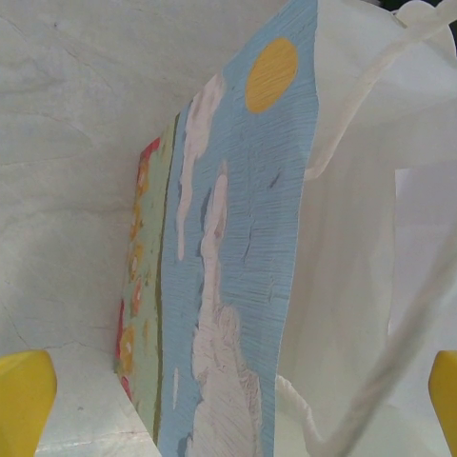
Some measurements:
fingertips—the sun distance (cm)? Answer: roughly 10.9 cm
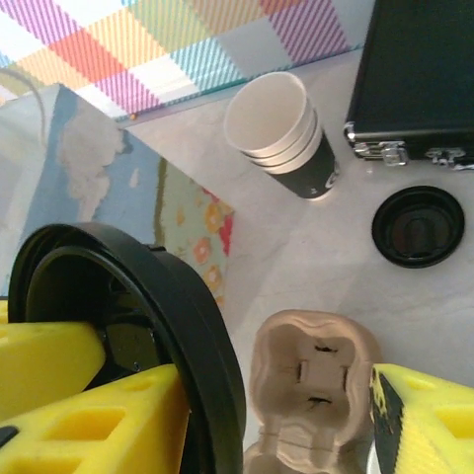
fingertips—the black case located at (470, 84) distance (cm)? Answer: roughly 37.4 cm
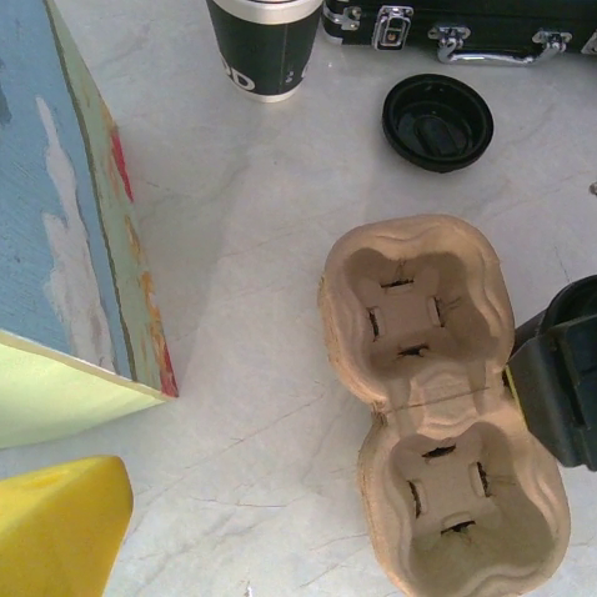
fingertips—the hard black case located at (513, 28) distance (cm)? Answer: roughly 42.4 cm
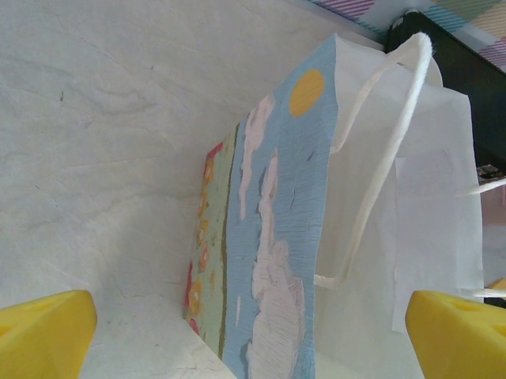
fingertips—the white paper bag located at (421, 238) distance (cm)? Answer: roughly 18.1 cm
